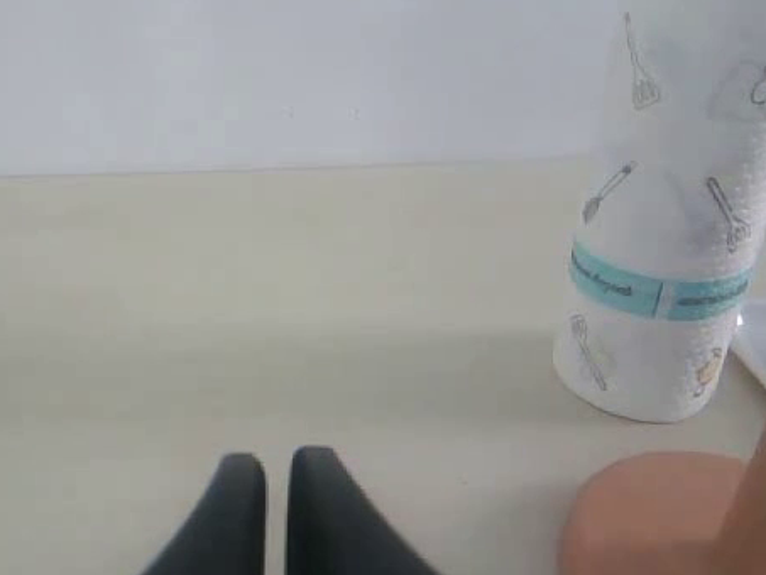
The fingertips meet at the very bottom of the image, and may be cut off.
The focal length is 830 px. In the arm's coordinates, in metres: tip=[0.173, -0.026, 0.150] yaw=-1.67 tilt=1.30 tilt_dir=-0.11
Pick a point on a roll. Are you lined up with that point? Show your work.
Roll: pixel (694, 195)
Where the gripper would land if lowered vertically: below the picture
Offset right in the picture ≈ 0.177 m
Offset up in the picture ≈ 0.240 m
Picture right, in the arm's axes = (cos(yaw), sin(yaw)) = (cos(-1.67), sin(-1.67)) = (-0.099, -0.995)
Picture up, in the arm's axes = (-sin(yaw), cos(yaw)) = (0.995, -0.099)
Move = offset right * picture right + offset up * picture up = 0.177 * (-0.099, -0.995) + 0.240 * (0.995, -0.099) = (0.221, -0.200) m
New position = tip + move = (0.173, -0.026) + (0.221, -0.200) = (0.394, -0.226) m
Length of the move = sqrt(0.221^2 + (-0.200)^2) = 0.298 m
Lined up (within 0.02 m)? 0.298 >= 0.02, so no
